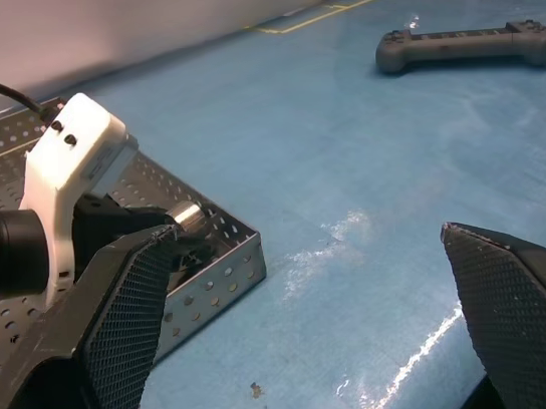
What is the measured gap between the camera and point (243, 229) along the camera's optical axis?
276 millimetres

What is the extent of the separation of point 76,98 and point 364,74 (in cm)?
47.8

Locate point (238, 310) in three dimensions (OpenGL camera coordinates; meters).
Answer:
(-0.024, -0.073, -0.276)

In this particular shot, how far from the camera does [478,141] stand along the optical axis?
0.412 meters

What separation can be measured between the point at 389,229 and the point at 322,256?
62mm

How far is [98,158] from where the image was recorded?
182 millimetres

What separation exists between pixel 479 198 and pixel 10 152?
0.534 meters

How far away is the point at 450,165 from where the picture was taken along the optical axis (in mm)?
385

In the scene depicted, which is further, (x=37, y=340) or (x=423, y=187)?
(x=423, y=187)

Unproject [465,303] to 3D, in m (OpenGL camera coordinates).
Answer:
(0.046, -0.024, -0.096)

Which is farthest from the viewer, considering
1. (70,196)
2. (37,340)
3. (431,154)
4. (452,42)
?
(452,42)

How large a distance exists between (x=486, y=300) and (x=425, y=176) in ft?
1.014

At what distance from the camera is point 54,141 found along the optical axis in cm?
18.5

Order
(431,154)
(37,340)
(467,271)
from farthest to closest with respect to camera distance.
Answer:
(431,154) → (467,271) → (37,340)

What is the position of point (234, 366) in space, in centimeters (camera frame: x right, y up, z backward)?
(-2.4, -9.9, -24.6)

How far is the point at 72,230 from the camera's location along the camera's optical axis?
7.49 inches

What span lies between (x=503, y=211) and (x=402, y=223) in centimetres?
8.4

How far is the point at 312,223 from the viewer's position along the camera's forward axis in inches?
13.45

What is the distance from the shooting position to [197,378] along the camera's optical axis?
242 millimetres

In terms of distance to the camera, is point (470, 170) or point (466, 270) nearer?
point (466, 270)

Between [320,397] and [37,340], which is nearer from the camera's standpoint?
[37,340]

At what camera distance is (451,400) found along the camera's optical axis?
0.218 meters

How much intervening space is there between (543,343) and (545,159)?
1.246 feet
